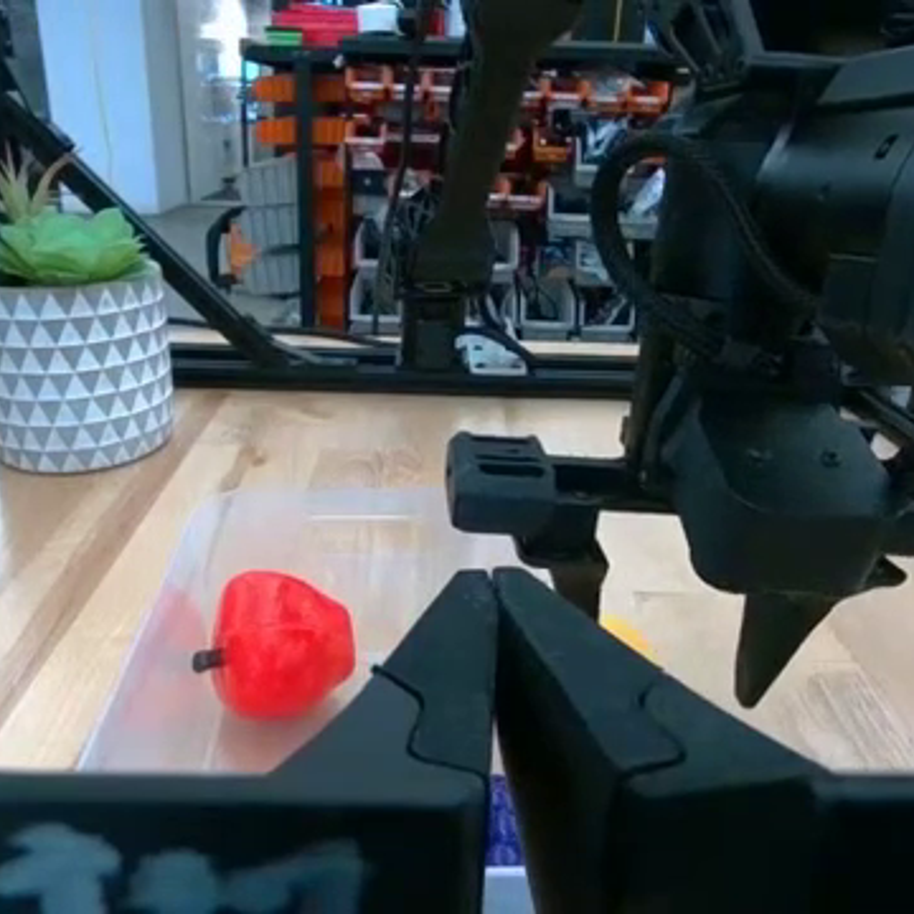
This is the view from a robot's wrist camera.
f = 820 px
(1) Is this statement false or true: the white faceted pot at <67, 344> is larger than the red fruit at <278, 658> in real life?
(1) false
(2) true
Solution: (2) true
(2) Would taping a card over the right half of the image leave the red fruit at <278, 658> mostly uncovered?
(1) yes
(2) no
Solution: (1) yes
